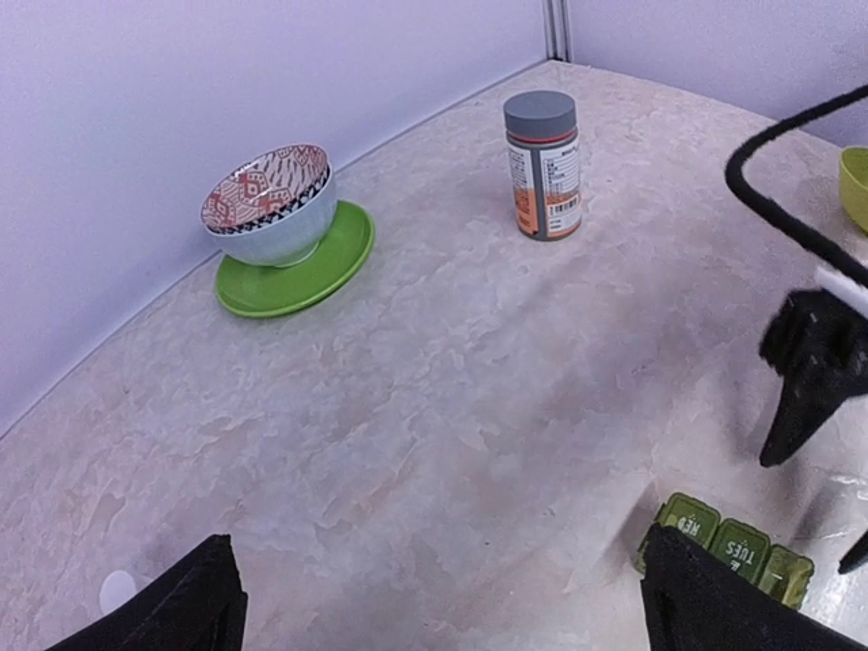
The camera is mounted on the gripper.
If the gripper stays put, does the patterned bowl at (x=269, y=186) need to shift left to align with it? Reply YES or NO.
=> NO
State whether the gripper appears to the left or right of the bottle at (x=540, y=115) in the photo.
=> left
If the robot picked up the bottle at (x=540, y=115), which horizontal direction would it need to carry it to reach the green plate at (x=258, y=292)?
=> left
To be placed on the green plate at (x=258, y=292), does the bottle at (x=540, y=115) have to go down or up in the frame?
=> down
Within the camera frame, is the patterned bowl at (x=269, y=186) situated up or down from the green plate at (x=258, y=292)?
=> up
